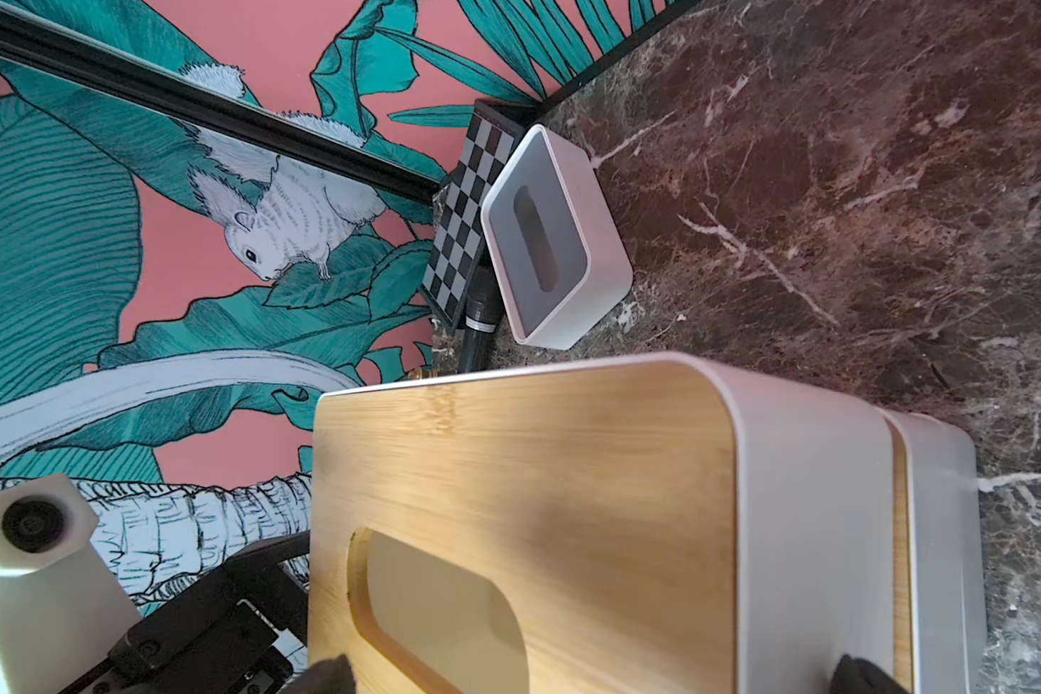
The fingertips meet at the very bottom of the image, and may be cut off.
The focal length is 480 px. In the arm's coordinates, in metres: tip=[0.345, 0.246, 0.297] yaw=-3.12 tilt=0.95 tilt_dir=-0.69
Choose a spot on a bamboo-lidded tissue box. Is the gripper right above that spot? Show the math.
Bamboo-lidded tissue box: at (614, 546)
Going straight down, the gripper lands at: (589, 683)
Gap right in the image ≈ 0.012 m
Gap up in the image ≈ 0.027 m
Image right, in the arm's axes = (cos(yaw), sin(yaw)) = (cos(-3.12), sin(-3.12)) = (-1.000, -0.022)
Image up, in the arm's axes = (-sin(yaw), cos(yaw)) = (0.022, -1.000)
Move = gap right × image right + gap up × image up = 0.012 × (-1.000, -0.022) + 0.027 × (0.022, -1.000) = (-0.011, -0.027) m
Target = tip + move = (0.345, 0.246) + (-0.011, -0.027) = (0.334, 0.219) m
Length of the move = √((-0.011)² + (-0.027)²) = 0.029 m
Lined up (within 0.02 m)? 0.029 ≥ 0.02, so no
